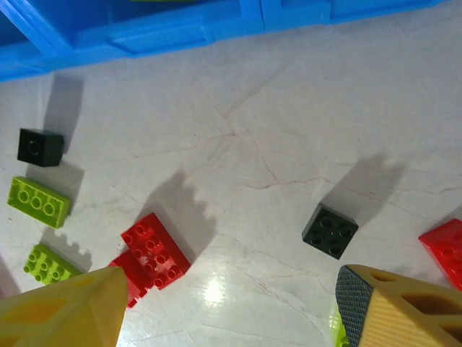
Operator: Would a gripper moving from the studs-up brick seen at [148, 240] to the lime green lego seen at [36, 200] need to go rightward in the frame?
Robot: No.
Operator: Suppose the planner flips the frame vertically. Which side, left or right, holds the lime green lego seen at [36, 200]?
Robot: Left.
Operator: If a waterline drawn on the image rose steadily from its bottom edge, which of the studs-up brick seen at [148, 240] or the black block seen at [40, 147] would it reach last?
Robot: The black block.
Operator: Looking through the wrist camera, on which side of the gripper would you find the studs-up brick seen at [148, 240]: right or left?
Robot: Left.
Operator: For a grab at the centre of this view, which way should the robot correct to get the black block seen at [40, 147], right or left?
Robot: Left.
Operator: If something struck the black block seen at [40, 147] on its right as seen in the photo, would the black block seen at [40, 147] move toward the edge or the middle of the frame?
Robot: The edge.
